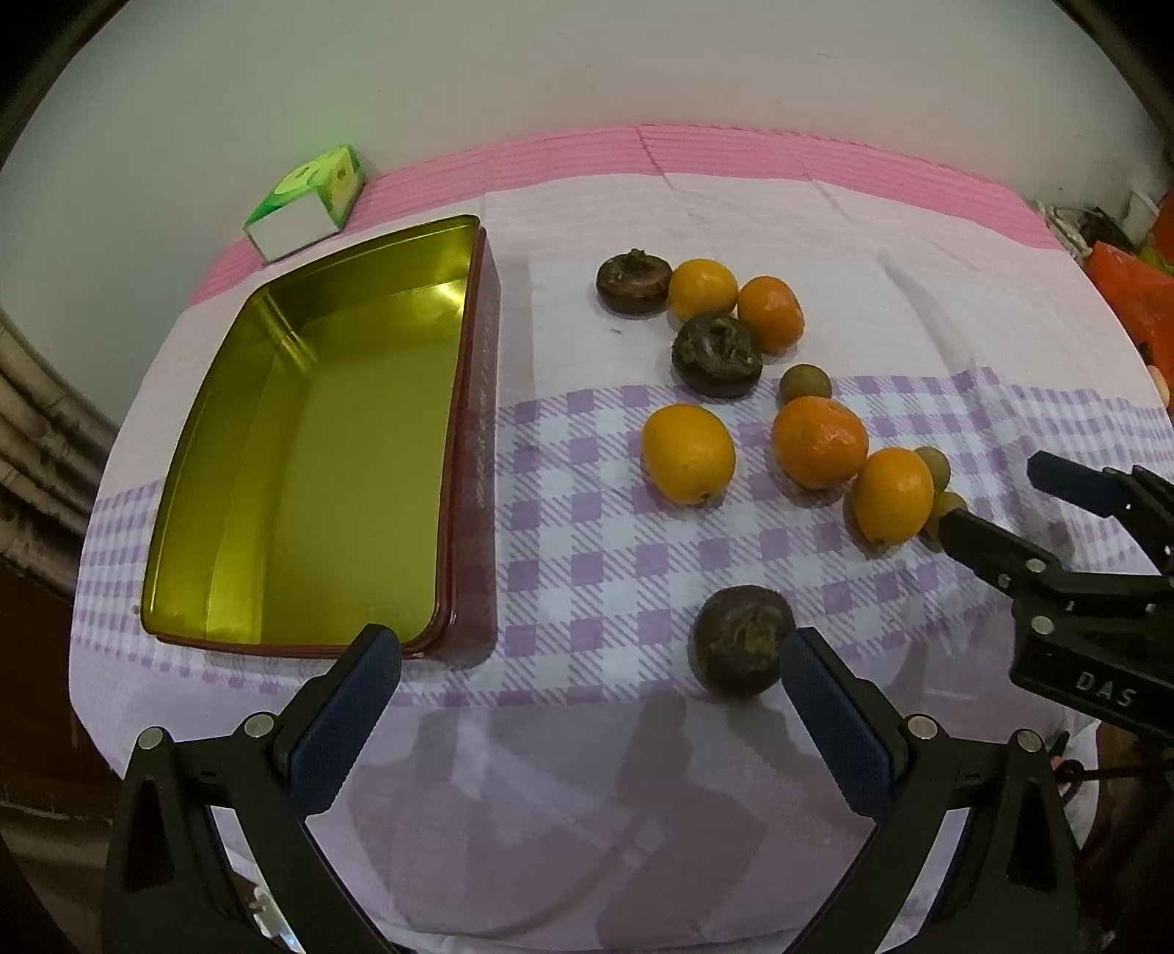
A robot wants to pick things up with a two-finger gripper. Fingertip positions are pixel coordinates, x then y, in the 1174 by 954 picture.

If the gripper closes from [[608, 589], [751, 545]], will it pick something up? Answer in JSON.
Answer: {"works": false, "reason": "misses"}

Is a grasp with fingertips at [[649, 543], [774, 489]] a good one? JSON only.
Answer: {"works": false, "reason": "slips"}

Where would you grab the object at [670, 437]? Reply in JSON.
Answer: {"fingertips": [[616, 449], [752, 484]]}

